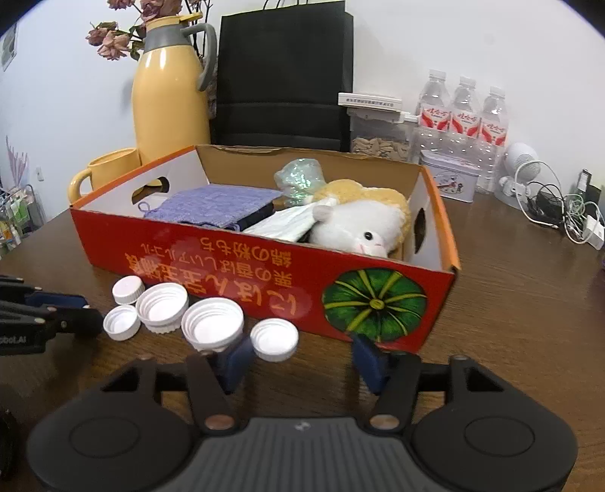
In the depth comparison of the small cap at (273, 338) and the plush toy at (359, 223), the closer one is the small cap.
The range from the camera to the surface at (531, 337) is 17.8 cm.
The surface at (102, 368) appears at a camera distance of 15.0 cm.
From the camera, the surface at (415, 66) is more distant than the surface at (439, 266) by 26.2 cm.
Straight-line distance, the surface at (439, 266) to the small cap at (273, 338): 10.8 cm.
Comparing the surface at (500, 327) and the surface at (513, 242), the smaller distance from the camera belongs to the surface at (500, 327).
Along the camera's viewing axis, the surface at (494, 223) is 35.6 cm out.
The segment joining the surface at (494, 223) and the surface at (513, 242) has a length of 5.3 cm.
